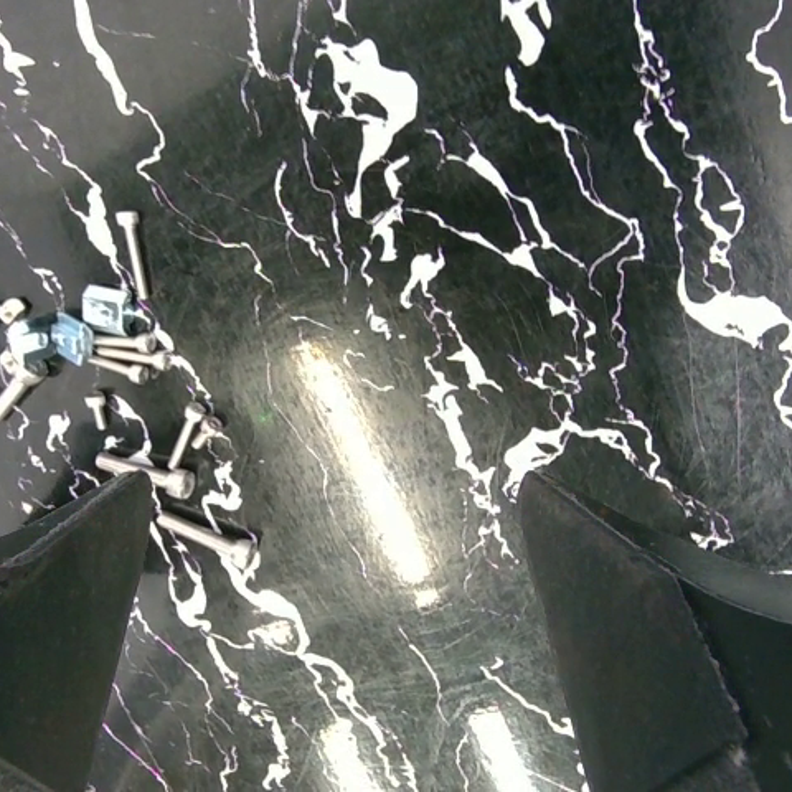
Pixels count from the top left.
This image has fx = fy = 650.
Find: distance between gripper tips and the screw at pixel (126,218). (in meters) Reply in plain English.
The Euclidean distance from the gripper fingertips to the screw at pixel (126,218) is 0.162 metres.
